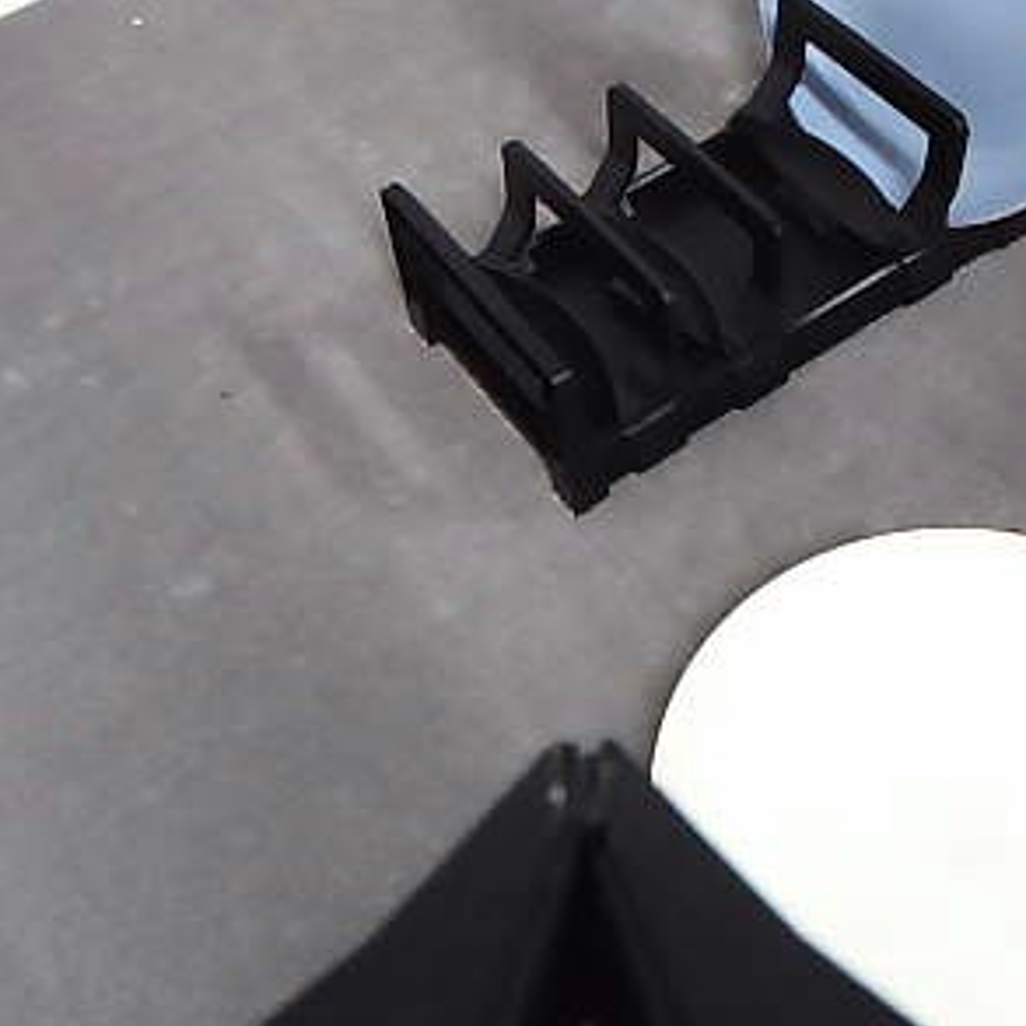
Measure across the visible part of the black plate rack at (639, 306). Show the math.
True size ≈ 13.1 cm
Opposite edges: (775, 29), (934, 285)
Size in the image = √((934 − 775)² + (285 − 29)²) = 301 px
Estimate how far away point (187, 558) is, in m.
0.597
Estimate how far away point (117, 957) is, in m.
0.508
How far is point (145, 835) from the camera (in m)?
0.532
